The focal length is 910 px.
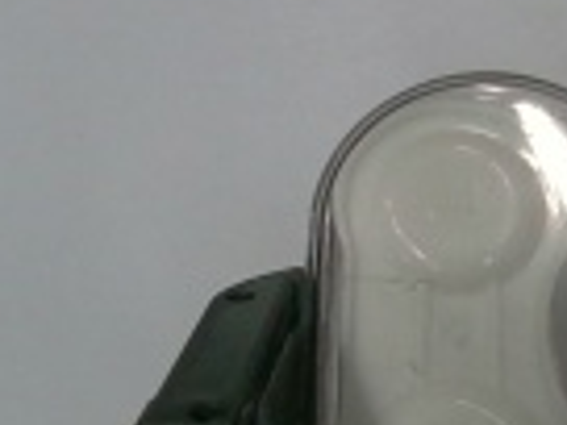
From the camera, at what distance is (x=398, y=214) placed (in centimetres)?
8.9

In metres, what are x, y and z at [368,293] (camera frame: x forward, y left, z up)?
(0.088, -0.009, -0.008)

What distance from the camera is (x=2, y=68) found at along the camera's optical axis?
7.57 inches

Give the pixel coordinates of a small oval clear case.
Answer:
(489, 414)

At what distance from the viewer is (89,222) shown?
173 millimetres

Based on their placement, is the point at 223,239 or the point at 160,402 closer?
the point at 160,402

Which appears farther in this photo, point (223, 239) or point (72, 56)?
point (72, 56)

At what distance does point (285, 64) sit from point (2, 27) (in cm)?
6.0

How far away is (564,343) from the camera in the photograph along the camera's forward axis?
3.27 inches

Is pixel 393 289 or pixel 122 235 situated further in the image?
pixel 122 235

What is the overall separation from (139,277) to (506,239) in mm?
94

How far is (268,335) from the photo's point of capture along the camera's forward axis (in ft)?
0.29

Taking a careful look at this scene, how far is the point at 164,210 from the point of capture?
0.17m

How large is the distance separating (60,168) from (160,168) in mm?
19

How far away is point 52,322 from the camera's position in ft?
0.54

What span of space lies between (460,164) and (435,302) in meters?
0.01

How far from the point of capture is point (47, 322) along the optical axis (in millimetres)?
166

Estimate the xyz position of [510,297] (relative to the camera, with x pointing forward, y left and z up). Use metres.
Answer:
(0.084, -0.022, -0.008)
